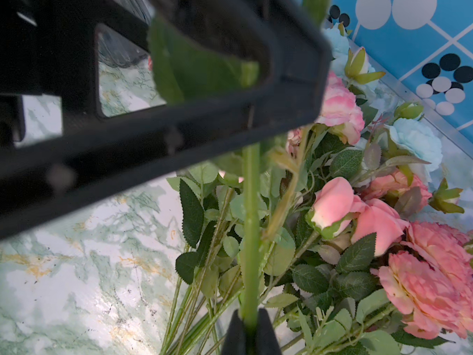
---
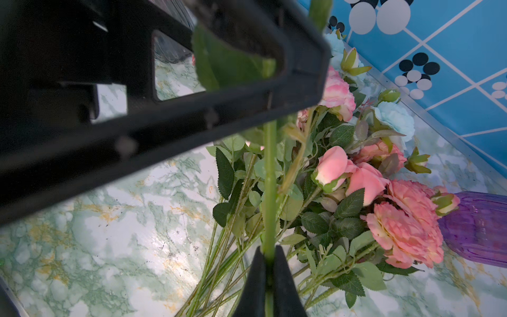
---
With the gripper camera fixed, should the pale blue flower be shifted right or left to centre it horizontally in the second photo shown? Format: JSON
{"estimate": "left"}

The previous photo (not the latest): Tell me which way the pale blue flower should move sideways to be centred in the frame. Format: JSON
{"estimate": "left"}

